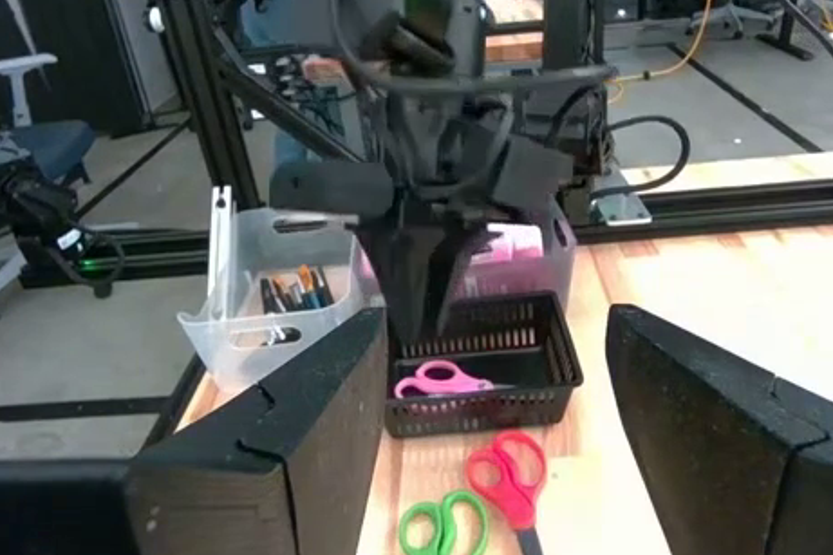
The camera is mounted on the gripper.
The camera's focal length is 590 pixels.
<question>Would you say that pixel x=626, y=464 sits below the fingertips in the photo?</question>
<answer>Yes.</answer>
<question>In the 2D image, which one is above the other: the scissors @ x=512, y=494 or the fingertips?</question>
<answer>The fingertips.</answer>
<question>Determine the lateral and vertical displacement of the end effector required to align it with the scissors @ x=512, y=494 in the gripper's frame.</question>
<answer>Right by 2.7 centimeters, down by 23.7 centimeters.</answer>
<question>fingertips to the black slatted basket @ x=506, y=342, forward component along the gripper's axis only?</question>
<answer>About 34.9 centimeters.</answer>
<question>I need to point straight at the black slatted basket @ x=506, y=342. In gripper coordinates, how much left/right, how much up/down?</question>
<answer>Right by 3.4 centimeters, down by 20.8 centimeters.</answer>
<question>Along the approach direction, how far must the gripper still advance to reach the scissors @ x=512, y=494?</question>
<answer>About 20.5 centimeters.</answer>
